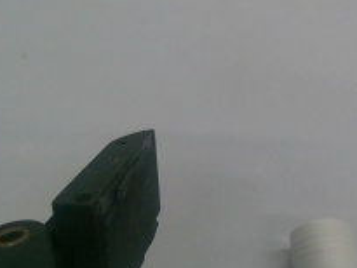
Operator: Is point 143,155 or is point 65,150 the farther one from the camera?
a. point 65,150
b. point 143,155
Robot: a
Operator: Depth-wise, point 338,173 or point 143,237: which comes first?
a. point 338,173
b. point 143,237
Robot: b
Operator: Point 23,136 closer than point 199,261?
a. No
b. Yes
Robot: a
